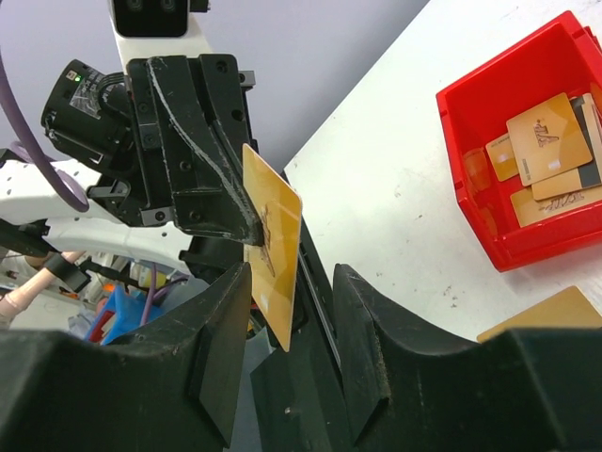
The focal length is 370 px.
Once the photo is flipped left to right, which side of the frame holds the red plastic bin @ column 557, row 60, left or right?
left
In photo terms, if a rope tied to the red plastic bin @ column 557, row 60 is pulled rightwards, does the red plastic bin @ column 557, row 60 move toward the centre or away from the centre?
away from the centre
